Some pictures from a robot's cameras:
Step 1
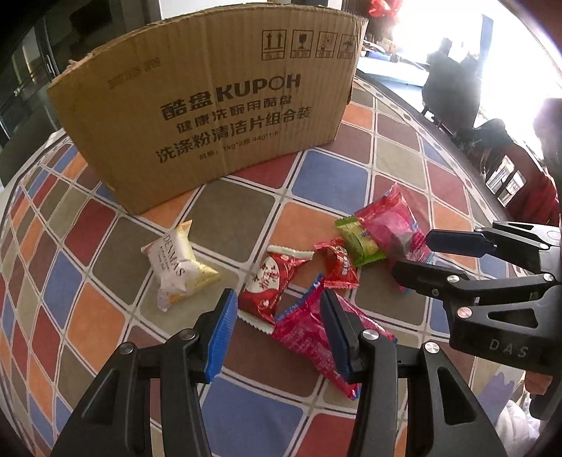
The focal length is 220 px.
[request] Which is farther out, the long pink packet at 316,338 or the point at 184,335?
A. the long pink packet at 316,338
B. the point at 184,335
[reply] A.
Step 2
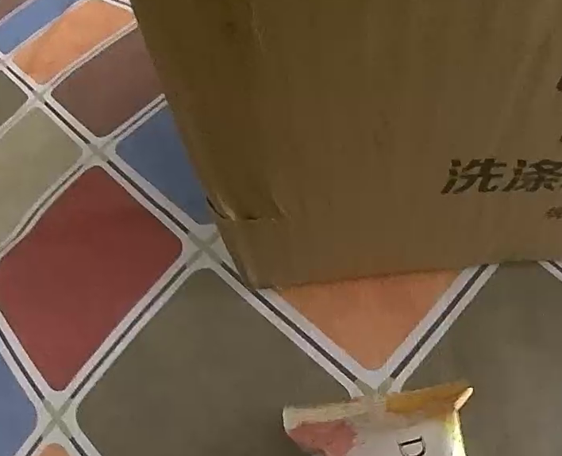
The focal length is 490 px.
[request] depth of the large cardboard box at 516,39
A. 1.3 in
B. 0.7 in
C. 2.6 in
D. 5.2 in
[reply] C.
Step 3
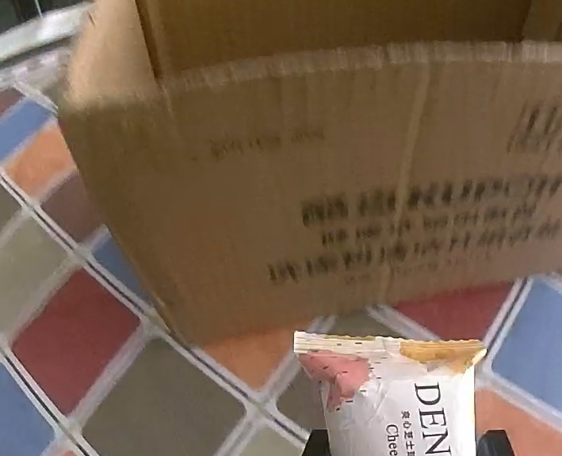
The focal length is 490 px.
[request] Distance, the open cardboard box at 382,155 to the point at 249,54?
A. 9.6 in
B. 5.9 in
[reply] B.
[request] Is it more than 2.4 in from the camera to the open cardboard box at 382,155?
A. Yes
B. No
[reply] A.
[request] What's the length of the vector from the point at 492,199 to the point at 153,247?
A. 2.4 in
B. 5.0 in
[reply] B.
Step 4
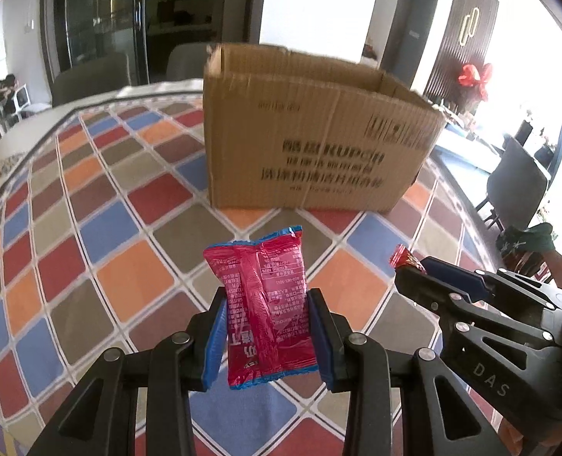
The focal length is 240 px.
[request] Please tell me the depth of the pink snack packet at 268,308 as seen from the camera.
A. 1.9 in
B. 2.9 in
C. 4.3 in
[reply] C.
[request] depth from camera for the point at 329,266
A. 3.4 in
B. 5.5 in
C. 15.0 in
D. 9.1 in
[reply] D.
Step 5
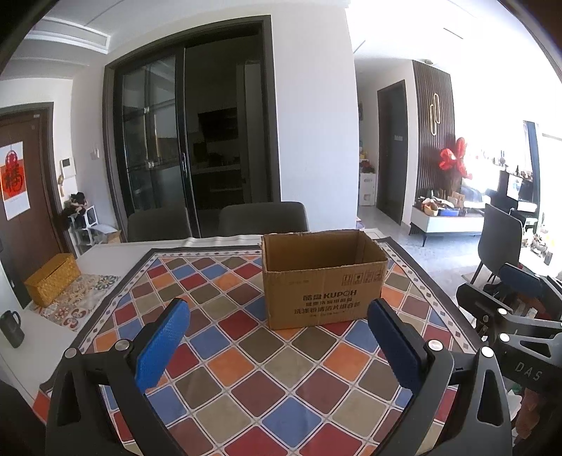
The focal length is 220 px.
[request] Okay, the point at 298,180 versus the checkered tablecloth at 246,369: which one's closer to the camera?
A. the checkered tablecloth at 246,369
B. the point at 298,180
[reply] A.
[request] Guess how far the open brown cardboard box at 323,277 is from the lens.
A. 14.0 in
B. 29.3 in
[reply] A.
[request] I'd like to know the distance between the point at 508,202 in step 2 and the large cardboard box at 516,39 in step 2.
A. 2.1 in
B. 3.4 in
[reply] A.
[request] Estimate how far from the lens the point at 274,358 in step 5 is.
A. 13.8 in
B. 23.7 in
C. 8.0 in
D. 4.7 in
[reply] A.
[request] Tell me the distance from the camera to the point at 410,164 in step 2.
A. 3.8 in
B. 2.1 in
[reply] A.
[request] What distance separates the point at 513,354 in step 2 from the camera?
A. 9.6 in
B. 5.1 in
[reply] B.
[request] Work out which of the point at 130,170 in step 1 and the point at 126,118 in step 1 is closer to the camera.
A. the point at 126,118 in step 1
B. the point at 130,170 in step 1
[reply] A.
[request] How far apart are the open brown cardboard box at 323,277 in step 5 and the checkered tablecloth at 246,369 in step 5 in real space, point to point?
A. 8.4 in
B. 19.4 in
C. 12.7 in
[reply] A.
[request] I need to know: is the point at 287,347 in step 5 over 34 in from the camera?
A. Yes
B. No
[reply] B.
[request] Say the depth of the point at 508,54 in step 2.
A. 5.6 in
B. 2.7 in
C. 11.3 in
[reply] B.
